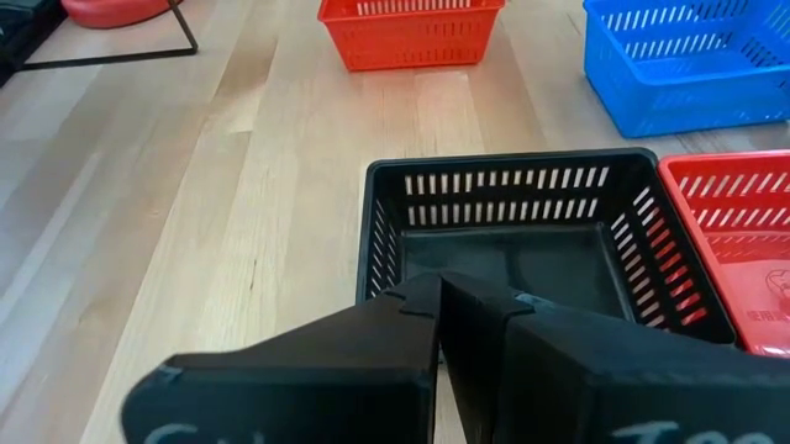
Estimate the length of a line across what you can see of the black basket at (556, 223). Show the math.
True size ≈ 16.2 cm
Edges: (364, 209), (692, 247)
Size in pixels = √((692 - 364)² + (247 - 209)²) = 330 px
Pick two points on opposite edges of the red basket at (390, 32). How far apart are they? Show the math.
True size ≈ 14.4 cm
Edges: (331, 35), (489, 35)
Size in pixels = 489 - 331 = 158 px
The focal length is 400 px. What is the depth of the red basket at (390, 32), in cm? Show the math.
Distance = focal length × true size / size in pixels = 400 × 14.4 / 158 = 36.5 cm
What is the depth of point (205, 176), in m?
0.330
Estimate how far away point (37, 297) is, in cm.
26.6
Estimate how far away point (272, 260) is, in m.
0.270
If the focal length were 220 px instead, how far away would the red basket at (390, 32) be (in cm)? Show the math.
Distance = focal length × true size / size in pixels = 220 × 14.4 / 158 = 20.1 cm
